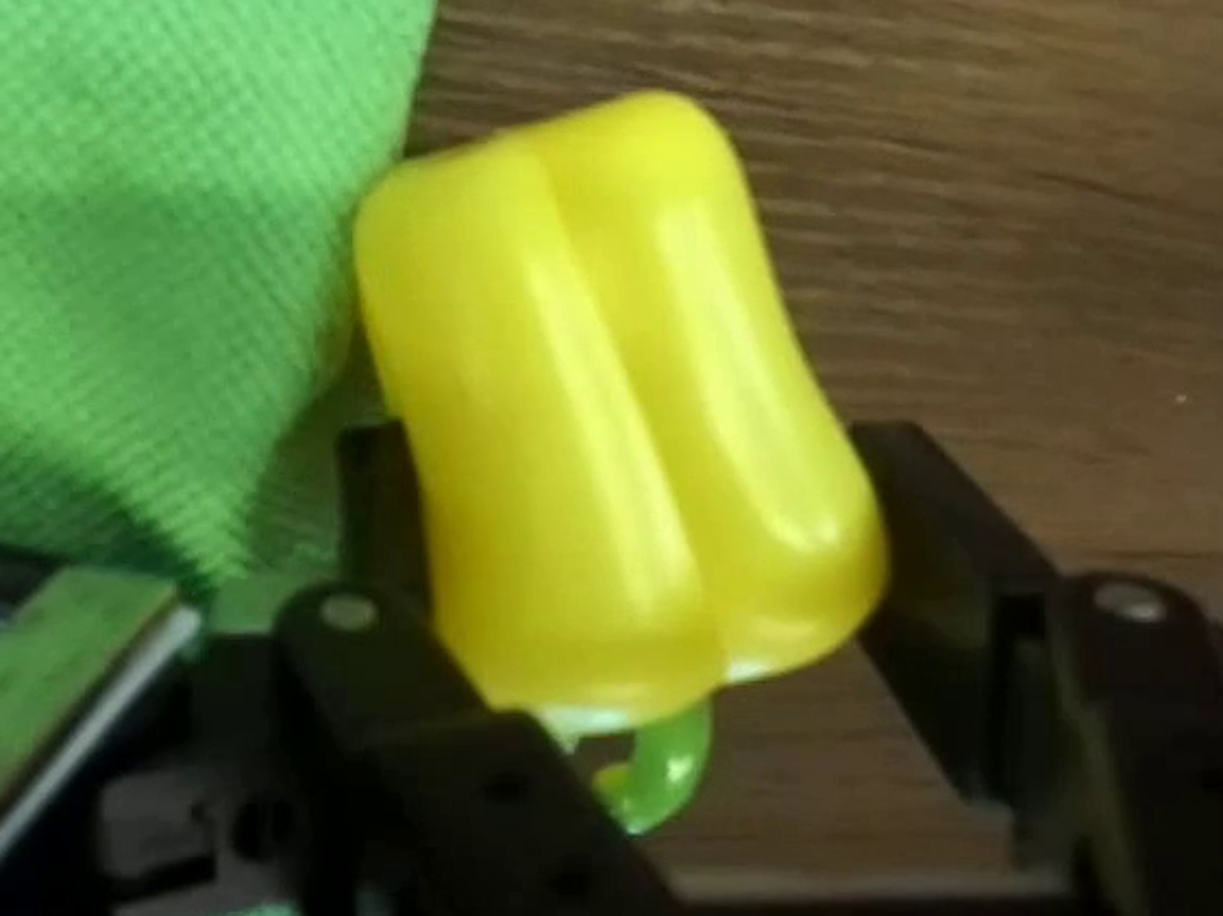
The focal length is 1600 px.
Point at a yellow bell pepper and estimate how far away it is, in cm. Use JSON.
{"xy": [610, 416], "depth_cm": 15.0}
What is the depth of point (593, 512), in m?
0.147
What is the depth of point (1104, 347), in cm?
22.8
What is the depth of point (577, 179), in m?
0.157
